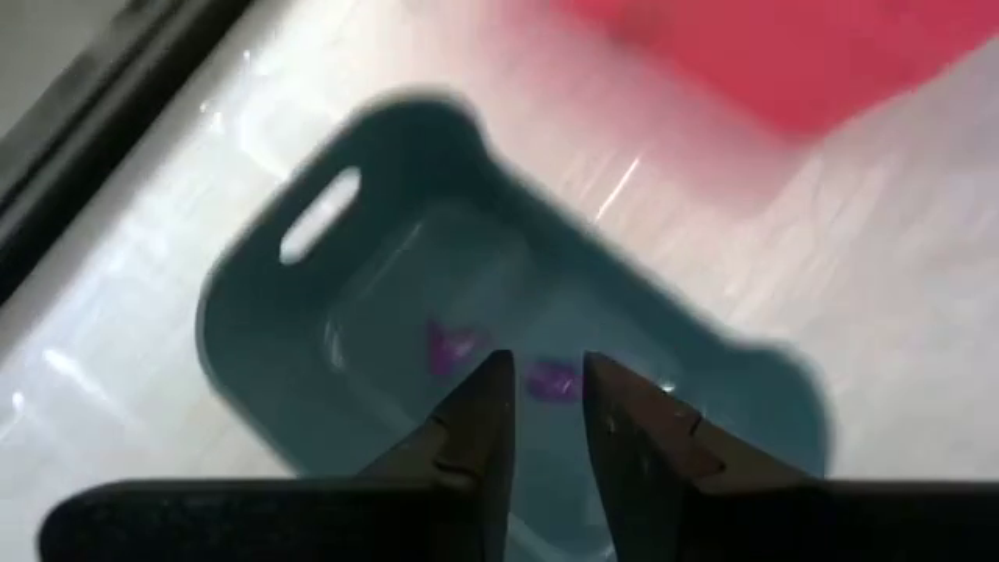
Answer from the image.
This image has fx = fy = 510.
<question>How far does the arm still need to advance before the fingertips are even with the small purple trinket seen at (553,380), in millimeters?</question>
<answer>62mm</answer>
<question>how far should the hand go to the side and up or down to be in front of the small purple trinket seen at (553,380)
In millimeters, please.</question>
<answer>right: 7mm, down: 38mm</answer>
